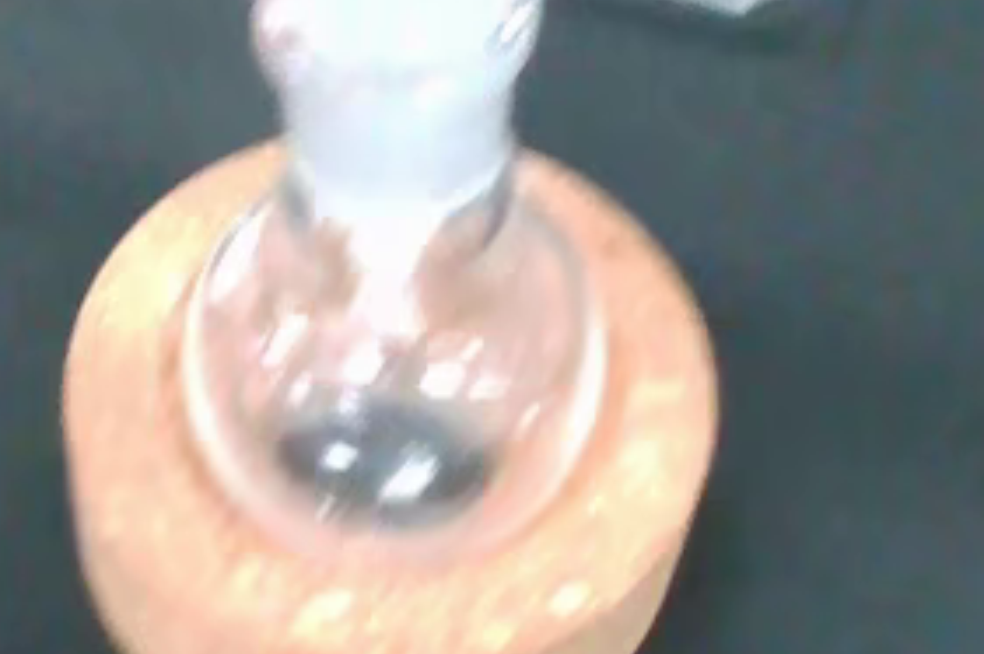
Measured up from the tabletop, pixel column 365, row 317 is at 50 mm.
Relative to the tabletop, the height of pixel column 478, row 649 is 28 mm.
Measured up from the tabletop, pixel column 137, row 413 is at 31 mm.
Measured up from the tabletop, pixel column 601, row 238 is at 31 mm.
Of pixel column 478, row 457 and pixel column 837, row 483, pixel column 478, row 457 is higher.
